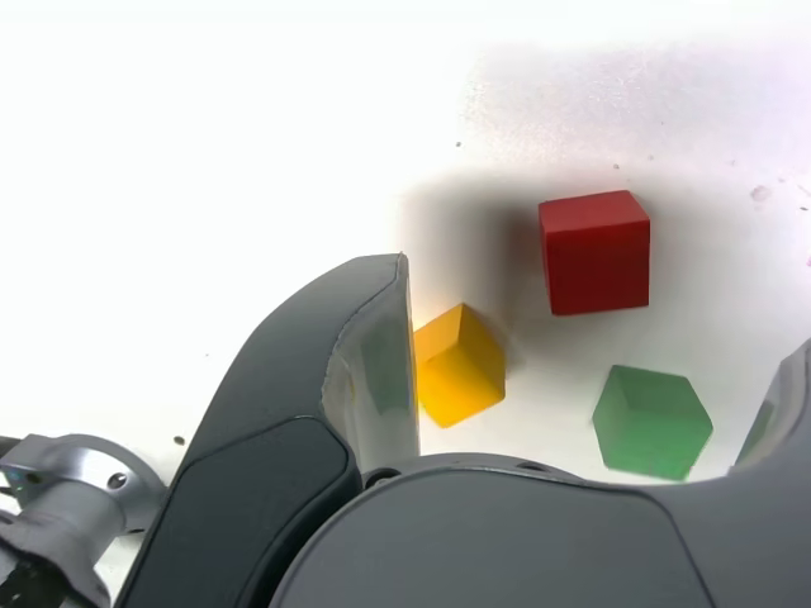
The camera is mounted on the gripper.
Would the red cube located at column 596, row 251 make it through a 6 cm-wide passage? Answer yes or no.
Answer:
Yes.
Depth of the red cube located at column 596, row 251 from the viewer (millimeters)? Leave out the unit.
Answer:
199
